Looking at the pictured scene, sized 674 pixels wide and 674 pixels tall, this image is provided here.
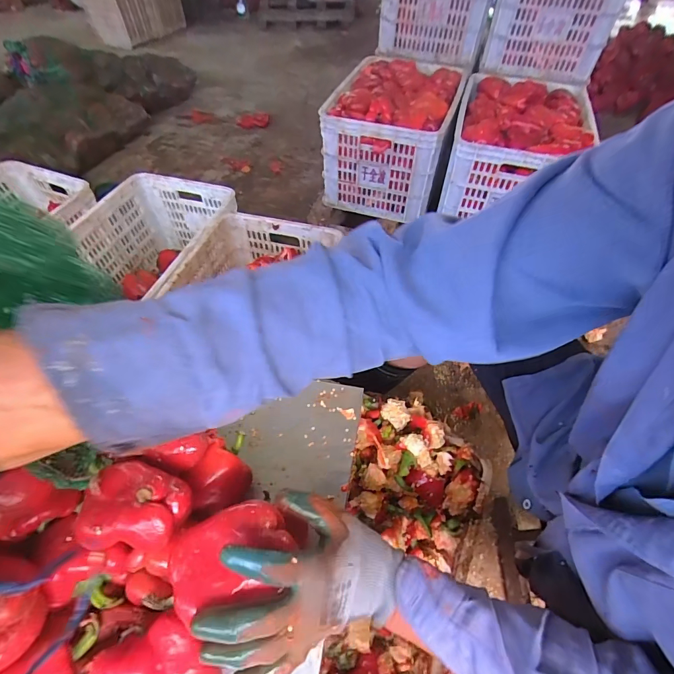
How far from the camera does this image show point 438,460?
586 mm

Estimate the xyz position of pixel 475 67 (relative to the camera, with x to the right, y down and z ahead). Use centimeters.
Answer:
(47.8, -93.3, 129.0)

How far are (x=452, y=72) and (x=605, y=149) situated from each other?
1.284m

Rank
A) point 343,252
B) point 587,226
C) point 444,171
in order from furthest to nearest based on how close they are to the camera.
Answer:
point 444,171
point 343,252
point 587,226

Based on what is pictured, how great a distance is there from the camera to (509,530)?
2.544 feet

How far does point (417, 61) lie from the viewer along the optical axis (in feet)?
4.413

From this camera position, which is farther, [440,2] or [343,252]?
[440,2]

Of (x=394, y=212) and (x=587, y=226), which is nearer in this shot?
(x=587, y=226)

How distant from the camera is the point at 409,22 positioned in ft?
4.065

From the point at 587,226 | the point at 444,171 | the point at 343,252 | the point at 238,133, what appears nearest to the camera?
the point at 587,226

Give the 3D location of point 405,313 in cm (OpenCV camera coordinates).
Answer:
(4.7, -1.6, 25.5)

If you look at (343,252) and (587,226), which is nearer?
(587,226)

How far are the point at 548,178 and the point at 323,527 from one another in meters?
0.346

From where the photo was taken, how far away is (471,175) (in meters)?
1.004

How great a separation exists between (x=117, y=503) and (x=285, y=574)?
174 millimetres

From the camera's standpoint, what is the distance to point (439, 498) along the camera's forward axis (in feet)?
1.886

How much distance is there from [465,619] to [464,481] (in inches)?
10.82

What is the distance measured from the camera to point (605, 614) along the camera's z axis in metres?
0.339

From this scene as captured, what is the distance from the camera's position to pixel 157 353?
0.207 metres

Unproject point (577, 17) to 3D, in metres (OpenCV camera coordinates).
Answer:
(0.705, -0.937, 1.095)

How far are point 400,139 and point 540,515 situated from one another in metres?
0.943

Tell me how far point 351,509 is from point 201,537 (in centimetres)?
27.5

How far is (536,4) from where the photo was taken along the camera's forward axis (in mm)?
1099
